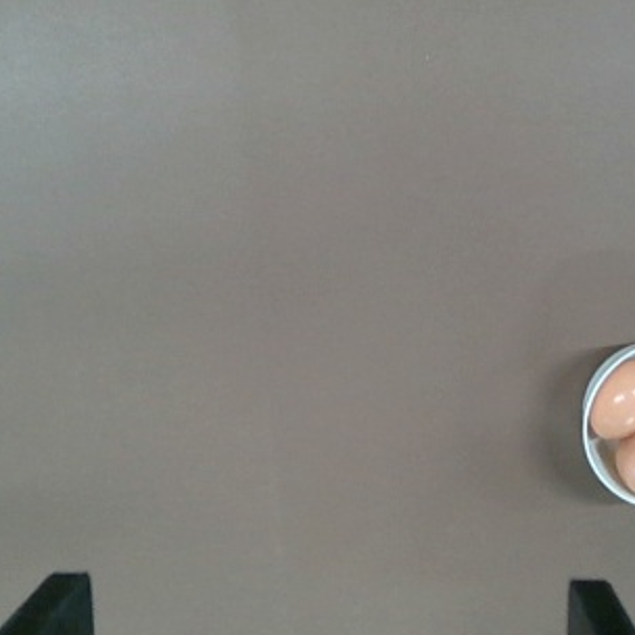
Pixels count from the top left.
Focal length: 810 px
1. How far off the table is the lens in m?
It's 0.557 meters up.
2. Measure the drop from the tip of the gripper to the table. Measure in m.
The tips are 0.406 meters up.
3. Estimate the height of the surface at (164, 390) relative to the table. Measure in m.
Its height is 0.000 meters.
